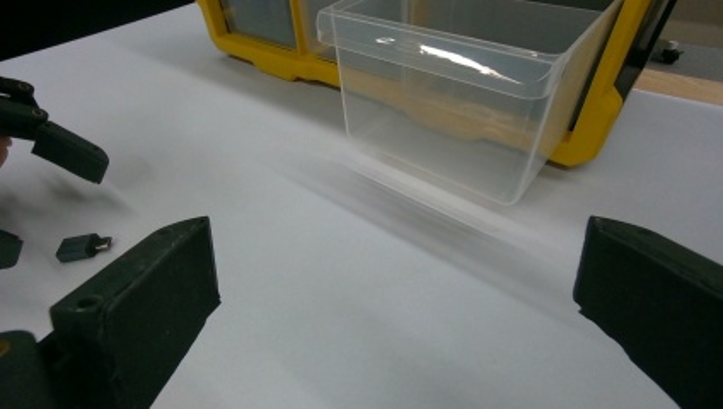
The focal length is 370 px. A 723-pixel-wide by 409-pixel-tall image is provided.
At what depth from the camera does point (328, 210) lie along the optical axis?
22.9 centimetres

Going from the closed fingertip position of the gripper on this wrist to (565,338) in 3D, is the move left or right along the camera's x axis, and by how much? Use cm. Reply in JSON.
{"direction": "right", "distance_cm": 8.0}

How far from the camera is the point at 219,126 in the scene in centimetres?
30.9

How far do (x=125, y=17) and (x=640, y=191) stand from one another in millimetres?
743

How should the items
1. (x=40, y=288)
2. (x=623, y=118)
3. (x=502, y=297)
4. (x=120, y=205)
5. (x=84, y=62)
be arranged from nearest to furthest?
(x=502, y=297), (x=40, y=288), (x=120, y=205), (x=623, y=118), (x=84, y=62)

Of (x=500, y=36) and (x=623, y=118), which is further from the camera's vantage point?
(x=623, y=118)

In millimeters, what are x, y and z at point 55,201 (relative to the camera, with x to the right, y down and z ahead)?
(-208, -1, 251)

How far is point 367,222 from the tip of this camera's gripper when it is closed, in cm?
10.6

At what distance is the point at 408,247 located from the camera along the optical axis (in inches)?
7.99

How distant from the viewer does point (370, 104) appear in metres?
0.210

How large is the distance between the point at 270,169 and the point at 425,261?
13.0 centimetres

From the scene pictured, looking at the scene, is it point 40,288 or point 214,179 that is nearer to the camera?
point 40,288

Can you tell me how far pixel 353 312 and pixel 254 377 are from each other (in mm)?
51

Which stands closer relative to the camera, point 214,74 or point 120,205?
point 120,205

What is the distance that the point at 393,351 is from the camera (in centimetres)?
16.1

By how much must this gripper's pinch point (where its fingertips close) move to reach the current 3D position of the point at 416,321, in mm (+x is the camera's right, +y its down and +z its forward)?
(17, 48, 59)

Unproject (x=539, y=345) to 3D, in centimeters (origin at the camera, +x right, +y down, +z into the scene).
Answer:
(7.7, 6.1, 15.9)

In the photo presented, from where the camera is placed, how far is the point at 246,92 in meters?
0.350

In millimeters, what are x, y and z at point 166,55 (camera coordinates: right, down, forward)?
(-230, -176, 436)

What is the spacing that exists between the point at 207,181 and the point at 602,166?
26.6 centimetres

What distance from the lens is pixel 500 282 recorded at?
18.3cm

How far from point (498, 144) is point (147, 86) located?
0.359 meters

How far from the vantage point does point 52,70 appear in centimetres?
42.1

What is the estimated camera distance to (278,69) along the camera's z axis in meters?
0.360

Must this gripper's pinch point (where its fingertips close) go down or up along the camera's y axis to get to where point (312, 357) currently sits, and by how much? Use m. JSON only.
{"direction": "down", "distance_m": 0.060}

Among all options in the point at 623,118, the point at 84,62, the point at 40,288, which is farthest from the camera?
the point at 84,62
